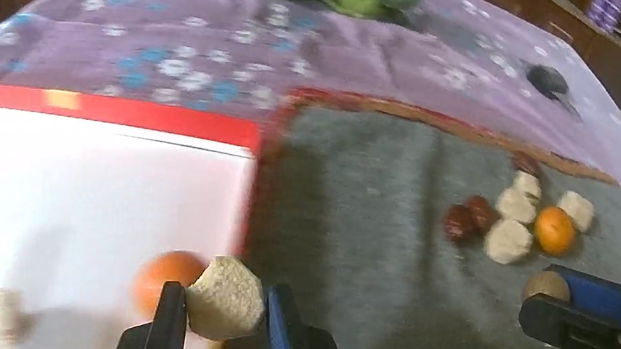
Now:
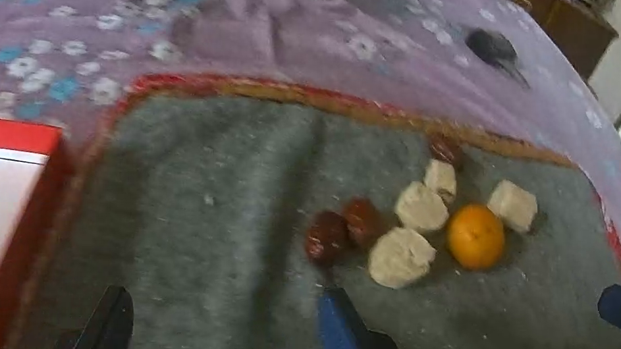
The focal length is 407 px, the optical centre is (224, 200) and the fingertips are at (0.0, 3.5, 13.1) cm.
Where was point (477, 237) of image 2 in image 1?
[556, 229]
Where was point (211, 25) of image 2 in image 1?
[332, 49]
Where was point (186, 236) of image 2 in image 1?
[362, 218]
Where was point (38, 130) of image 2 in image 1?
[236, 123]
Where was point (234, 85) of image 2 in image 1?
[373, 102]
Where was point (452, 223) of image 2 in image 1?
[538, 219]
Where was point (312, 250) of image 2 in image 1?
[454, 231]
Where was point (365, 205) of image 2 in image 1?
[482, 201]
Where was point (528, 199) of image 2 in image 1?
[587, 206]
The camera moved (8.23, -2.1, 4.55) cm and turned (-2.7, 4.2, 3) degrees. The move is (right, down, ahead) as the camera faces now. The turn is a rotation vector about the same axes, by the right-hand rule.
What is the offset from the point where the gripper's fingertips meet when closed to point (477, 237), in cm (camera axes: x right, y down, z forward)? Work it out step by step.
In image 1: (556, 229)
Lens distortion: noticeable, but triangulation still works here
Corrected for the turn = (556, 229) rotated by (2.7, -4.2, -3) degrees = (509, 193)
Disparity in y = 193 − 237 = -44 px
Pixels from centre = 193 − 200 = -7 px
Depth = (focal length × move down − pixels from centre × move ahead) / disparity = (407 × (-2.1) − (-7) × 4.55) / (-44) = (-854.7 − (-31.85)) / (-44) = -822.85 / (-44) = 18.7 cm
Right of the camera ≈ 13.5 cm
Down from the camera ≈ 2.0 cm
From the fingertips = (right, down, depth) − fingertips = (13.5, 2.0, 18.7) − (0.0, 3.5, 13.1) = (13.5, -1.5, 5.6) cm
Between the fingers? no
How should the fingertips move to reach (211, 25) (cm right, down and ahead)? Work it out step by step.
In image 1: (332, 49)
Lens distortion: too large to triangulate
Depth ≈ 32.1 cm
Right of the camera ≈ -1.1 cm
Down from the camera ≈ -14.8 cm
From the fingertips = (right, down, depth) − fingertips = (-1.1, -14.8, 32.1) − (0.0, 3.5, 13.1) = (-1.1, -18.3, 19.0) cm
Between the fingers? no
